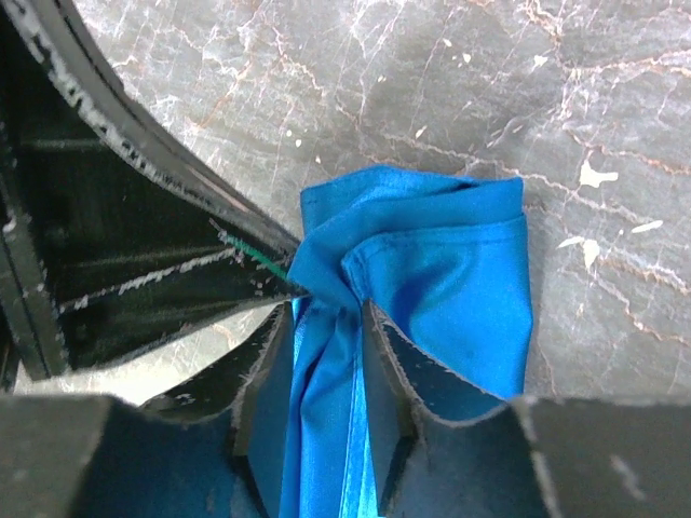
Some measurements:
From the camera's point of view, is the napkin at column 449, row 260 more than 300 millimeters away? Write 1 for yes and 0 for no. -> 0
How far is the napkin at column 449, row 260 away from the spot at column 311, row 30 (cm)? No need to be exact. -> 13 centimeters
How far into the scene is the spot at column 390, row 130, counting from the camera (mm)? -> 189 millimeters
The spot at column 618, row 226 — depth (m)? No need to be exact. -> 0.15 meters
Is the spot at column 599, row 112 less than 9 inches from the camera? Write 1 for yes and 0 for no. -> 1
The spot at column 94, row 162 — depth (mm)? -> 99 millimeters
